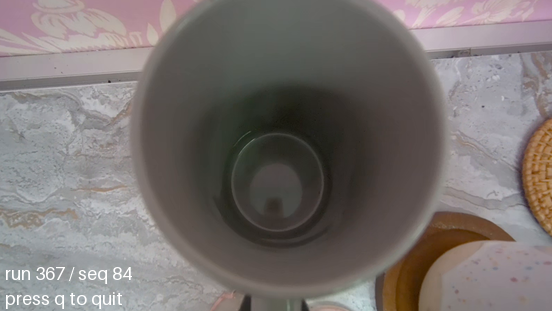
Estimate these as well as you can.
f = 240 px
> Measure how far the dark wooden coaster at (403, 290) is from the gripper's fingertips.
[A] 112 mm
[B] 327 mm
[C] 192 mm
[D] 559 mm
[A]
